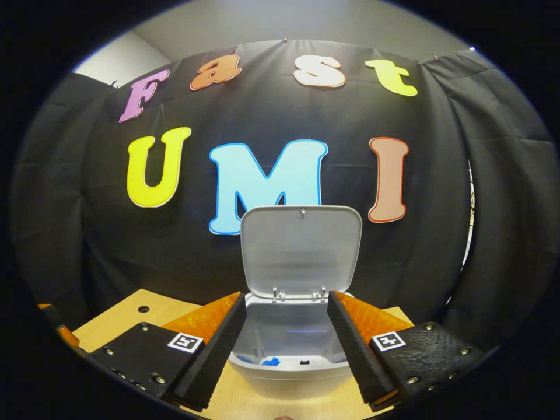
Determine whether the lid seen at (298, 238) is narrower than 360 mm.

yes

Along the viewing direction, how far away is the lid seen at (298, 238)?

281 mm

